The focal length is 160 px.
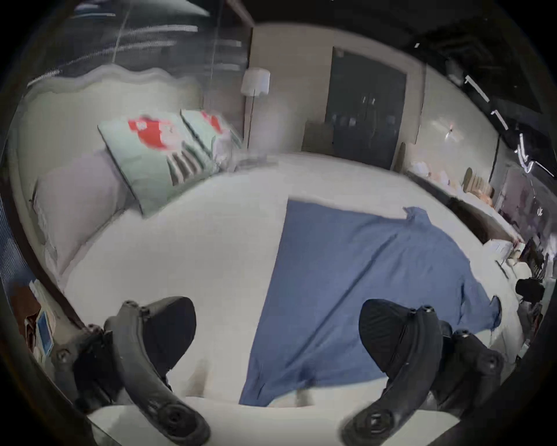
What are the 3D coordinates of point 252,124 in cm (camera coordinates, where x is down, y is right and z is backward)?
(-168.0, -45.1, -248.9)

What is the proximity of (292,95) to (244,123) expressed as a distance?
0.95 metres

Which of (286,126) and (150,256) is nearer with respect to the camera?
(150,256)

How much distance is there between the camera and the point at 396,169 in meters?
2.54

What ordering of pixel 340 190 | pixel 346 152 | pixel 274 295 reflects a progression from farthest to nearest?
pixel 346 152 → pixel 340 190 → pixel 274 295

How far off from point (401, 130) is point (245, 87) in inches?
109.09

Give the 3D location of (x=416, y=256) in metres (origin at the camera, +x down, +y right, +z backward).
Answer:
(0.087, 0.358, -0.328)

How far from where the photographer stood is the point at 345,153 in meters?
2.65

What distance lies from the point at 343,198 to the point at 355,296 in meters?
0.42

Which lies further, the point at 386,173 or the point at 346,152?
the point at 346,152

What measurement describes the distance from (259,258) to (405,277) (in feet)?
1.03

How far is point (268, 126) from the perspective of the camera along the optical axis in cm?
249.3

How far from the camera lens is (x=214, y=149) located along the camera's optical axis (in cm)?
74.9

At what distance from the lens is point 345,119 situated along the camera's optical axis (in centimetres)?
231.9

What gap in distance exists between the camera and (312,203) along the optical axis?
1.699ft

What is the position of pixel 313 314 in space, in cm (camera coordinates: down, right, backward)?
(13.8, 5.2, -22.0)

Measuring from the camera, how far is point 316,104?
88.10 inches

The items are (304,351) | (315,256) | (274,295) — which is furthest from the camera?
(315,256)

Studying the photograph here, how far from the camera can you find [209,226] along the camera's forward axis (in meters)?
0.38

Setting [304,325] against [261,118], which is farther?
[261,118]

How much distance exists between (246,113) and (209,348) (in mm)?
3085

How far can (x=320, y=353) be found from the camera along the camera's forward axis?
0.17 metres

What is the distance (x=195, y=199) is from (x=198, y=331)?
0.40 metres
